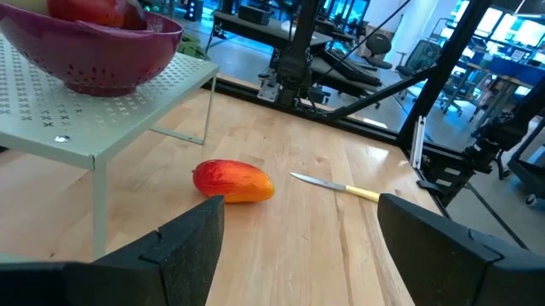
Can you tell me which is farther away, the spot at pixel column 466, row 75 or the spot at pixel column 352, row 187? the spot at pixel column 466, row 75
How far off is the spot at pixel column 479, row 116 from whoever took this picture? Say it as you would aloud. four hundred thirty-two centimetres
From where this photo was taken, how far away is the spot at pixel column 522, row 16? Say it as you would aloud. three hundred ninety centimetres
Depth reading at the spot at pixel column 519, row 32? Say it as you would aloud. three hundred ninety-seven centimetres
How far back from the lens is the spot at pixel column 236, row 93? Say it as you would aloud. seventy-eight centimetres
Has the spot at pixel column 498, row 56 got more than 200 centimetres of space between it and the camera? Return a boolean. true
What is the distance between the spot at pixel column 522, row 16 and the spot at pixel column 466, row 75, measured point to point? Say it as you would aloud. ninety-seven centimetres
